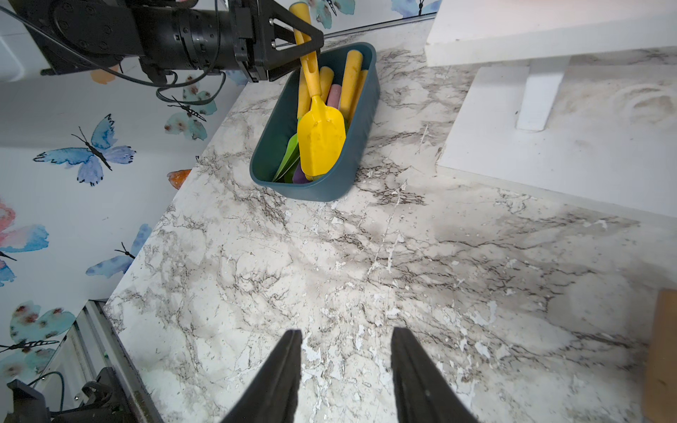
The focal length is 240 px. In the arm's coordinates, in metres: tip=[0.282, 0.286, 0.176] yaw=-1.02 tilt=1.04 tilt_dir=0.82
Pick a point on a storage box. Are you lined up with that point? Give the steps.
Storage box: pixel (332, 185)
Spot straight below the gripper: (413, 352)
Gap right in the picture: about -0.067 m
Gap up in the picture: about 0.170 m
Picture right, in the arm's axes = (cos(yaw), sin(yaw)) = (cos(-1.02), sin(-1.02)) = (0.523, -0.852)
Picture up, in the arm's axes = (-sin(yaw), cos(yaw)) = (0.852, 0.523)
Move = gap right * picture right + gap up * picture up = -0.067 * (0.523, -0.852) + 0.170 * (0.852, 0.523) = (0.110, 0.146) m
Goal = tip + move = (0.282, 0.286) + (0.110, 0.146) = (0.392, 0.432) m
Distance to move = sqrt(0.110^2 + 0.146^2) = 0.183 m
Lined up (within 0.02 m)? 0.183 >= 0.02, so no
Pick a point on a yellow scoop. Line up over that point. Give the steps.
Yellow scoop: pixel (321, 124)
Spot straight below the gripper: (413, 352)
Gap right in the picture: about -0.077 m
Gap up in the picture: about 0.257 m
Picture right, in the arm's axes = (cos(yaw), sin(yaw)) = (cos(-1.02), sin(-1.02)) = (0.523, -0.852)
Picture up, in the arm's axes = (-sin(yaw), cos(yaw)) = (0.852, 0.523)
Move = gap right * picture right + gap up * picture up = -0.077 * (0.523, -0.852) + 0.257 * (0.852, 0.523) = (0.179, 0.200) m
Goal = tip + move = (0.282, 0.286) + (0.179, 0.200) = (0.461, 0.486) m
Distance to move = sqrt(0.179^2 + 0.200^2) = 0.268 m
Lined up before moving (within 0.02 m)? 0.268 >= 0.02, so no
